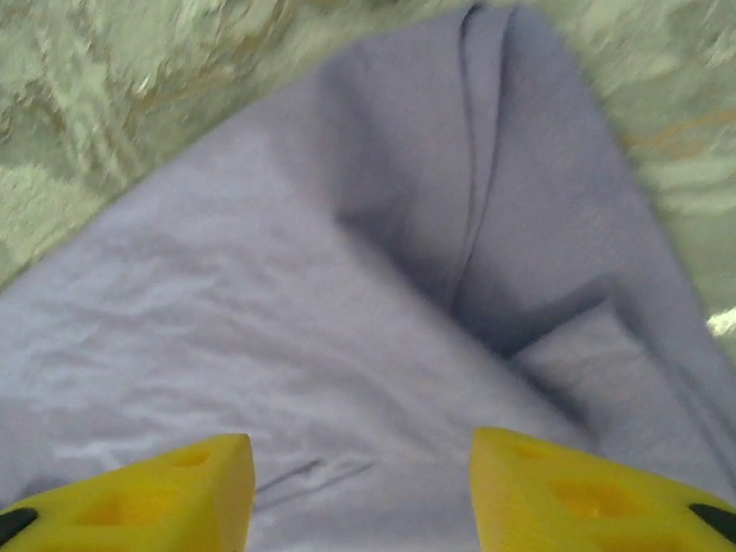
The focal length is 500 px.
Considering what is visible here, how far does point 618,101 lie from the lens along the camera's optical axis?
6.13 inches

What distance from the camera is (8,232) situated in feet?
0.938

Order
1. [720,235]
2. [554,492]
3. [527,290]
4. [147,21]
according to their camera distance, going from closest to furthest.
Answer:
[554,492] → [720,235] → [527,290] → [147,21]

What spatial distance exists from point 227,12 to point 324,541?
0.836ft

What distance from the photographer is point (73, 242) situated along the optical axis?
26.6cm

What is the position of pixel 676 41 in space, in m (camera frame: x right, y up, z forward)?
(0.090, 0.069, 0.145)

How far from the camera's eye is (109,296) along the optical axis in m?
0.270

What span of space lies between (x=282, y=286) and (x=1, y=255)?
198mm

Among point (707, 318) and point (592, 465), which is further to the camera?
point (707, 318)

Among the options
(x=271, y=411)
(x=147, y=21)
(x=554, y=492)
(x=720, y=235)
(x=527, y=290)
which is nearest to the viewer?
(x=554, y=492)

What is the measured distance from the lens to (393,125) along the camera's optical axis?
183 mm

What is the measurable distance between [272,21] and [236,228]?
8.8 centimetres

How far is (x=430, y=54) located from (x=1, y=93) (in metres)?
0.230

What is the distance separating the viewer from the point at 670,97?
150mm

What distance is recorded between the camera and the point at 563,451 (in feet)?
0.261

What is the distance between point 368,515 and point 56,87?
26.0 centimetres

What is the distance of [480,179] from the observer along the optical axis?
0.584ft

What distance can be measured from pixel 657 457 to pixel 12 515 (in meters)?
0.201

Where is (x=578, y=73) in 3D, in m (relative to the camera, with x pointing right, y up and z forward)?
(0.067, 0.064, 0.157)

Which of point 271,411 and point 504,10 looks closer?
point 504,10

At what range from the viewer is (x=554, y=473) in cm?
7.3

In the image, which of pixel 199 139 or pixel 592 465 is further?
pixel 199 139

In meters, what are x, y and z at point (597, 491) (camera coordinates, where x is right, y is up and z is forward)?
(0.033, -0.031, 0.073)
